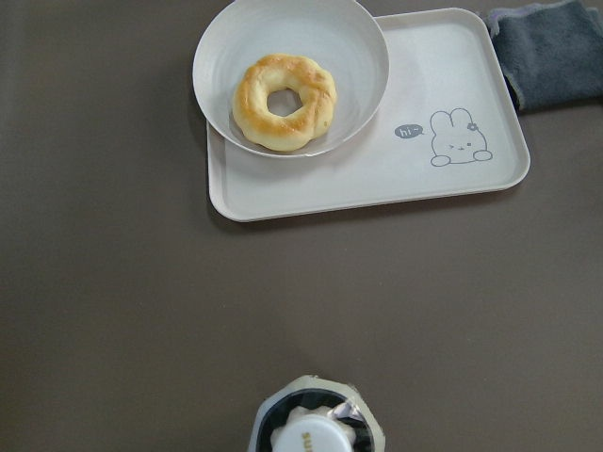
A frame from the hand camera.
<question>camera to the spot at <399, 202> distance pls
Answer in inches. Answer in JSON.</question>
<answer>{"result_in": 16.3}</answer>
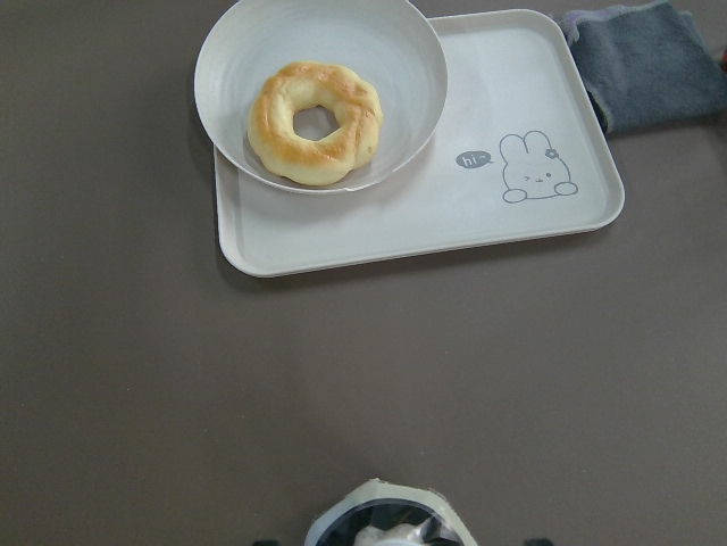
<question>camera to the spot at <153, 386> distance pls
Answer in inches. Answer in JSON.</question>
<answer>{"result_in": 14.0}</answer>
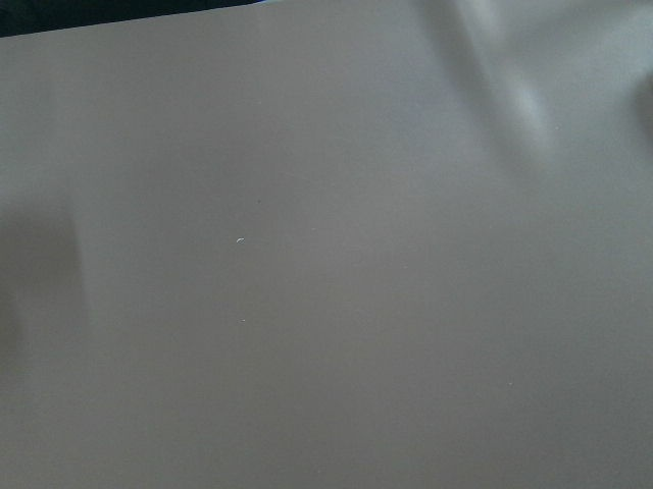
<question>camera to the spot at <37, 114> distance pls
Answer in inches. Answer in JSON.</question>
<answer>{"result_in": 18.1}</answer>
